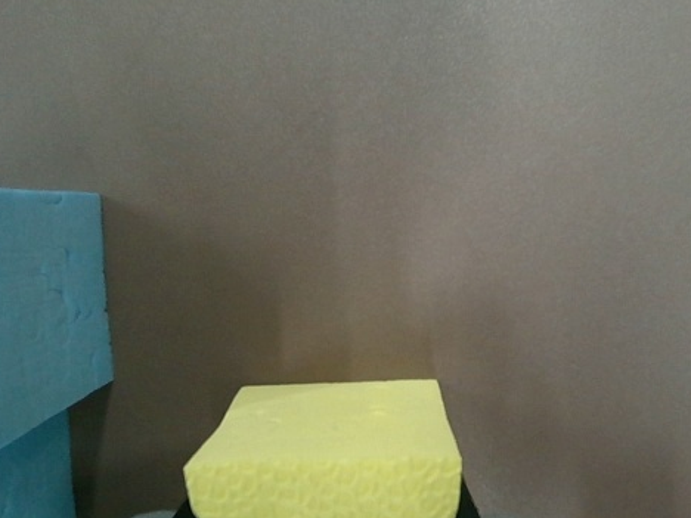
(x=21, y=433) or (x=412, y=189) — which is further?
(x=412, y=189)

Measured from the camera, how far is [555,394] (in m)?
0.170

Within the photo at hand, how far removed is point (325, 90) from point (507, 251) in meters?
0.071

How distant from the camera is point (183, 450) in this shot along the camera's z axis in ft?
0.597

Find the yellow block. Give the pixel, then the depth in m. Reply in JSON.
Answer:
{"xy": [324, 498], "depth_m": 0.120}

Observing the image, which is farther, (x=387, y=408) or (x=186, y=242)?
(x=186, y=242)

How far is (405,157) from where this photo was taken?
0.169 meters

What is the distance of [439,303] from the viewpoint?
17.1 centimetres

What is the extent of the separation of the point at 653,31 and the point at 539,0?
3.3cm

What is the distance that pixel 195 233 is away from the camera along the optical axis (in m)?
0.176

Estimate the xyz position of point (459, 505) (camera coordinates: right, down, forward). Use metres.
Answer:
(0.026, 0.056, 0.126)

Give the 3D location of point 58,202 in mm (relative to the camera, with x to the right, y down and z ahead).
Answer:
(-77, -15, 157)

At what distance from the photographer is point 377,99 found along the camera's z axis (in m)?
0.168

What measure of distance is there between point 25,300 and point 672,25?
188mm

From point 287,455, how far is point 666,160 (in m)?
0.134

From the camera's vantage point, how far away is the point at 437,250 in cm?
17.0

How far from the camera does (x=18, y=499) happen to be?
0.160 m
